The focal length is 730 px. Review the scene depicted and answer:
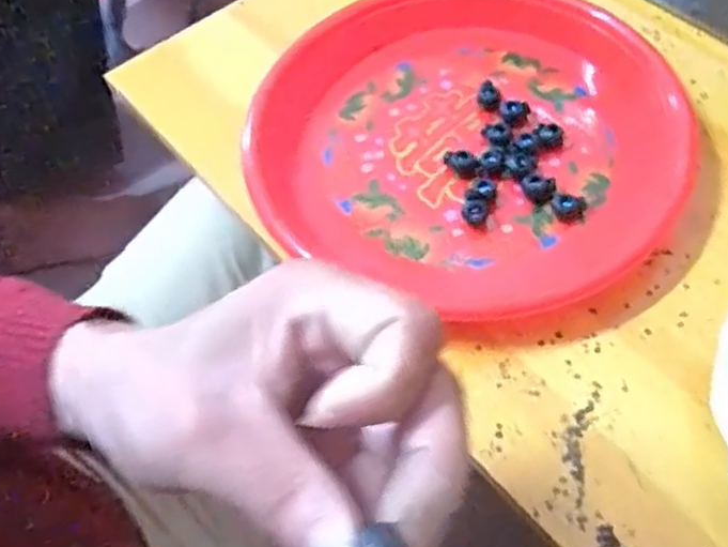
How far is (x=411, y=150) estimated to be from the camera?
449 millimetres

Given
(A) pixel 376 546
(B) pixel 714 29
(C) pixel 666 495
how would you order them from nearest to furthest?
(A) pixel 376 546 < (C) pixel 666 495 < (B) pixel 714 29

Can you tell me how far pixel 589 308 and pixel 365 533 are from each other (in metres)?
0.234

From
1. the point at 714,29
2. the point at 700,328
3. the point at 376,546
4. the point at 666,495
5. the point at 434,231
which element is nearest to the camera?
the point at 376,546

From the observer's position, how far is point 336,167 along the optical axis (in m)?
0.446

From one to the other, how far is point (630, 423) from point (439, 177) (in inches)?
6.92

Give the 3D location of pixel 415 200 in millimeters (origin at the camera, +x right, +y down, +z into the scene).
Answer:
(30, -42, 426)

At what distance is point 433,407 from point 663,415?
0.191 meters

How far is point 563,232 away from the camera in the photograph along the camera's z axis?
1.327ft

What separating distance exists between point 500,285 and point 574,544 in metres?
0.136

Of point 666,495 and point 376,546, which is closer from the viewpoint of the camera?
point 376,546

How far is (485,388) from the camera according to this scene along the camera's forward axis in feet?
1.196

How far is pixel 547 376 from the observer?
364 mm

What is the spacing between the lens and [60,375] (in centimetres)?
25.7

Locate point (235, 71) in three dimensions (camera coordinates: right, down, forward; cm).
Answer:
(-9.6, -15.3, 56.4)

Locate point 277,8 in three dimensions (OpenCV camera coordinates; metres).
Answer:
(-0.064, -0.198, 0.553)

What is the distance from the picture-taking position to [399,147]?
453 millimetres

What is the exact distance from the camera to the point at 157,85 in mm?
544

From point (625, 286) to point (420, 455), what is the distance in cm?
23.1

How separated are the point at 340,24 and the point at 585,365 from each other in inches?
10.77

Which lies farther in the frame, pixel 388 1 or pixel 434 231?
pixel 388 1

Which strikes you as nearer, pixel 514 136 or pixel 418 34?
pixel 514 136

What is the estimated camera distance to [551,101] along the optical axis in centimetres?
46.1
